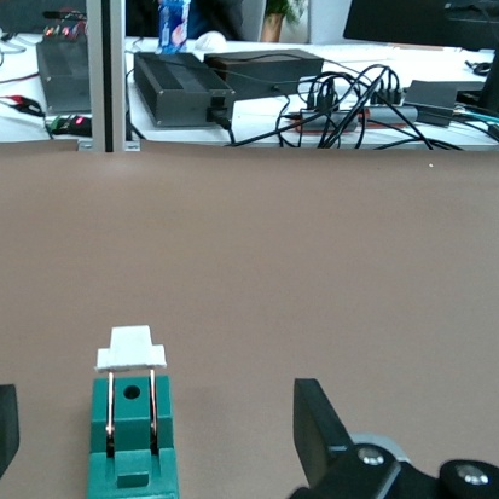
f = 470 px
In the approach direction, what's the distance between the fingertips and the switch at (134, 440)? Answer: 0.057 m
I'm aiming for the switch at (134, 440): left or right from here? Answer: left
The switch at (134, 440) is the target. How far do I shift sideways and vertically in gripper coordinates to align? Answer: 0.015 m to the left and 0.053 m down
